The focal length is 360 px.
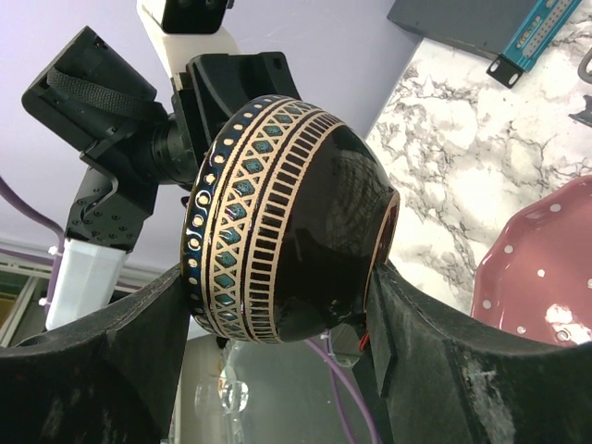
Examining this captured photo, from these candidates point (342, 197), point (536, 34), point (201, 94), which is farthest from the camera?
point (536, 34)

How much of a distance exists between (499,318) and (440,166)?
0.23 m

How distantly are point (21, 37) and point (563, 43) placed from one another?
2.202ft

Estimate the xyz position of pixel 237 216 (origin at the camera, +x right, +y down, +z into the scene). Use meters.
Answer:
(-0.020, -0.002, 0.116)

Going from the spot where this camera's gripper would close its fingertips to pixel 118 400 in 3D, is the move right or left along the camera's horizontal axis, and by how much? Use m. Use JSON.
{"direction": "left", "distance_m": 0.036}

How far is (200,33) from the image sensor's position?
23.2 cm

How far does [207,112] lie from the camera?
204mm

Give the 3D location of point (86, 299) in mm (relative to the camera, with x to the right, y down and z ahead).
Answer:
(-225, 79, 381)

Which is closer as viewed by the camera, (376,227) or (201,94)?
(376,227)

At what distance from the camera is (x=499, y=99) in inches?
16.09

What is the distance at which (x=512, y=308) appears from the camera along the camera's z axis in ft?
0.93

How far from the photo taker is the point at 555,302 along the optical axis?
0.26 meters

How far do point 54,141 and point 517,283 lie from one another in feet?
2.19

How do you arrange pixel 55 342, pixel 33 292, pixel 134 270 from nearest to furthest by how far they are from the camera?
pixel 55 342 < pixel 134 270 < pixel 33 292

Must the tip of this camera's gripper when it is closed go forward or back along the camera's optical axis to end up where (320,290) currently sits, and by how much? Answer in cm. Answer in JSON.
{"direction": "back", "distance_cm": 2.2}

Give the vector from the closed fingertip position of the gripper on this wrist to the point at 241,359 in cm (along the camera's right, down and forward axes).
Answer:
(-13.1, 30.5, 72.1)

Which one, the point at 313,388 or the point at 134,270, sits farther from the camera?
the point at 134,270

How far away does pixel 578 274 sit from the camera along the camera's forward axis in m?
0.25

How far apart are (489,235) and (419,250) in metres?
0.10

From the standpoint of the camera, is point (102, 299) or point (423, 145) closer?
point (102, 299)

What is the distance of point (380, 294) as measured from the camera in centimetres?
12.9

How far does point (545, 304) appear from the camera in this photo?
0.869 ft

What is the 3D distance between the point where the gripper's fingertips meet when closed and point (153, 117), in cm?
18.3

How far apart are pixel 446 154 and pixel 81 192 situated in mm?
407

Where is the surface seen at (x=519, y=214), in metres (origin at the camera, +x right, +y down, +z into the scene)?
(0.175, -0.008, 0.286)

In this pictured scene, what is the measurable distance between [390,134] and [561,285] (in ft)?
1.22

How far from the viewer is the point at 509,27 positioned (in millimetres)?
370
